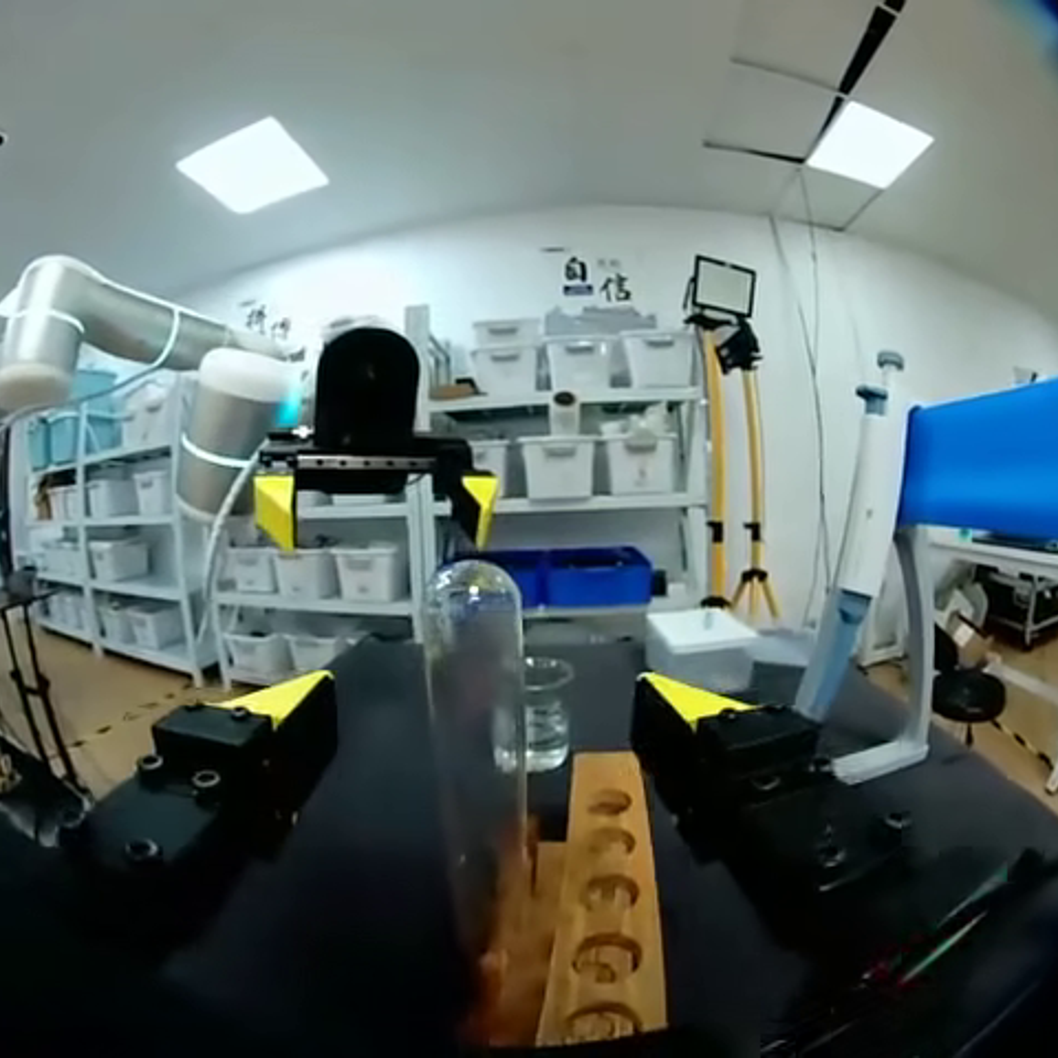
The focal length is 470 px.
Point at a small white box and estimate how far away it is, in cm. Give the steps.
Position in the image: (558, 463)
Edges: (524, 469), (593, 466)
Size in the image = sqrt((593 - 524)**2 + (469 - 466)**2) = 69 px
Real size ~ 25.5 cm
Distance = focal length * real size / size in the image = 470 * 25.5 / 69 = 173.7 cm
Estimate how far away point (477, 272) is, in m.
2.328
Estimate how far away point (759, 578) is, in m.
1.700
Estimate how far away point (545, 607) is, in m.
1.762
